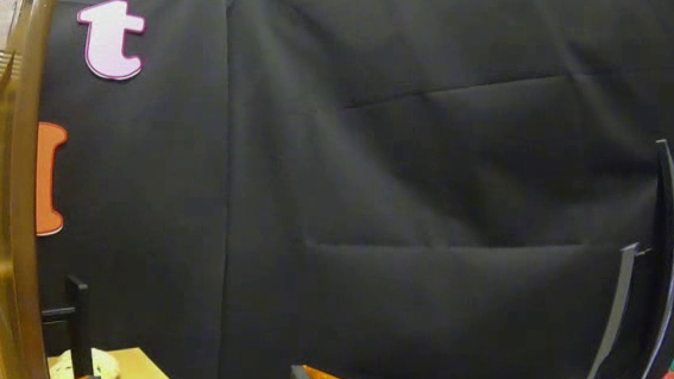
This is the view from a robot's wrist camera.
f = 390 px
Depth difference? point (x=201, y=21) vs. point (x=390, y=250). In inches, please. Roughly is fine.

11 inches

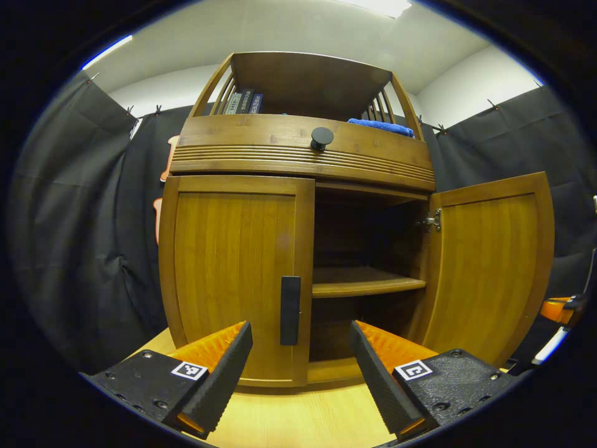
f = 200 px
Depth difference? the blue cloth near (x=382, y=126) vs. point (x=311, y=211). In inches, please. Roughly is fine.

3 inches

